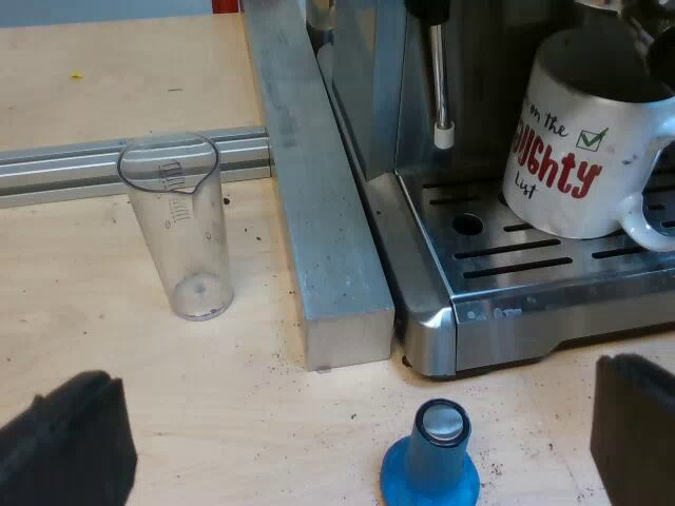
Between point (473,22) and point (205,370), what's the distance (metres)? 0.248
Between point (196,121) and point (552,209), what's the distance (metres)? 0.307
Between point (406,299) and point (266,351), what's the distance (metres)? 0.093
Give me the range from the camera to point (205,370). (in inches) 14.6
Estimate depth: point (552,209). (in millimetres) 367
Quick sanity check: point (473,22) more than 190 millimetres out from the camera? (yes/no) Yes.
